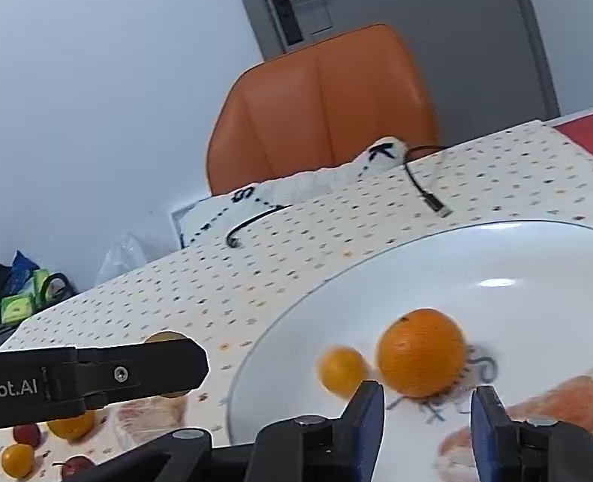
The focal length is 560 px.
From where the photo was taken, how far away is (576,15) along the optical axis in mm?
1336

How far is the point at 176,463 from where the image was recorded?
0.083 meters

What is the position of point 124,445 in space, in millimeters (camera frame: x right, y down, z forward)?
(-106, 117, 307)

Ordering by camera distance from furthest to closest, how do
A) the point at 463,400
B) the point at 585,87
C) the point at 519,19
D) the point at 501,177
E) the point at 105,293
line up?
the point at 519,19, the point at 585,87, the point at 105,293, the point at 501,177, the point at 463,400

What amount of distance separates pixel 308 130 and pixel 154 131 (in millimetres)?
960

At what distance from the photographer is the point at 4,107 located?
183.9 cm

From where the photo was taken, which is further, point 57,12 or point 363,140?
point 57,12

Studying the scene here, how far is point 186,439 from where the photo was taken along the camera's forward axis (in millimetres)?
92

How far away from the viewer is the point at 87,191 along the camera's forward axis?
6.372 ft

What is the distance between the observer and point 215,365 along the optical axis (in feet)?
1.256

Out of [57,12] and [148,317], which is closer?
[148,317]

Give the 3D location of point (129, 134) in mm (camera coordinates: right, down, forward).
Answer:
(-589, -362, 1865)

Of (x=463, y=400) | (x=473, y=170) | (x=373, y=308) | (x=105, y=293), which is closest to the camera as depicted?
(x=463, y=400)

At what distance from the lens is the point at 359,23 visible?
5.576ft

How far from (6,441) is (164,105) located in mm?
1555

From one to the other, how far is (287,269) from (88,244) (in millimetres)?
1711

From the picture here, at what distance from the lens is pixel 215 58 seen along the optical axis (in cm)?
177.2

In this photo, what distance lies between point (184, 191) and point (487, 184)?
1561 mm

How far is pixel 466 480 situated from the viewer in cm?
19.5

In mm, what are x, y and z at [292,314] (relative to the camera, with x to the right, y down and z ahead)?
(-3, 42, 321)

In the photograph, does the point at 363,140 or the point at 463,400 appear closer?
the point at 463,400

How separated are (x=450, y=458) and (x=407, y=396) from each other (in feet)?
0.147

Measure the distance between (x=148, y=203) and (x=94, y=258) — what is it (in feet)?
1.034
